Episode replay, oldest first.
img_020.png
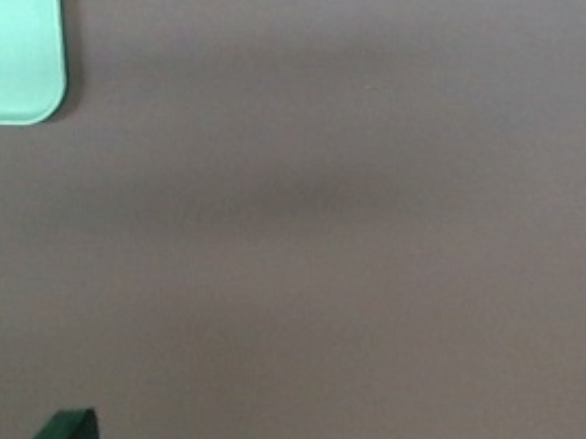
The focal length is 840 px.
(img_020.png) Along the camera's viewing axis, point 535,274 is 61.5 cm out.
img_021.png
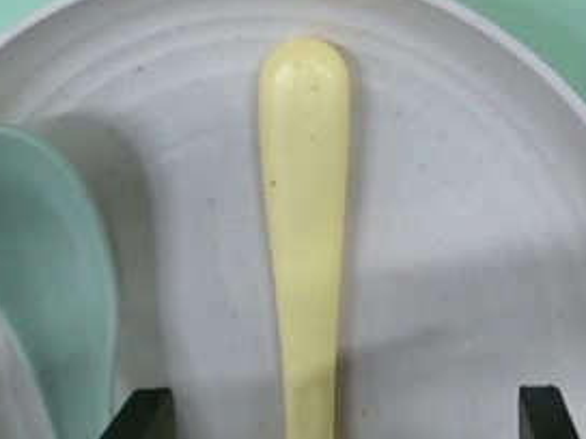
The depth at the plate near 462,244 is 20.8 cm.
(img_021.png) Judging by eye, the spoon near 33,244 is 21.1 cm from the camera.
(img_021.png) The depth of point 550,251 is 20.4 cm.
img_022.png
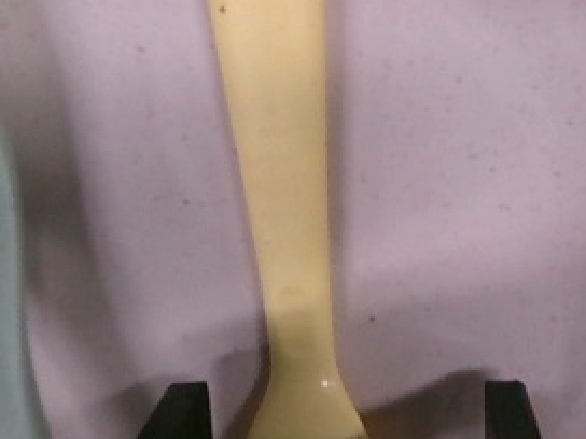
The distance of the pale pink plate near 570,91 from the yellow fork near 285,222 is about 5.7 cm.
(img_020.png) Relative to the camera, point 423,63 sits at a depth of 57.7 cm.
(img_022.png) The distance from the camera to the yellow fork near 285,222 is 15.2 cm.
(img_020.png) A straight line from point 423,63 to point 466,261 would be 15.3 cm long.
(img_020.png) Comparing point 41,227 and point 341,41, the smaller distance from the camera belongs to point 341,41.
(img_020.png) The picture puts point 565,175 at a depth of 58.5 cm.
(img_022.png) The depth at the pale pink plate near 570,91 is 14.7 cm.
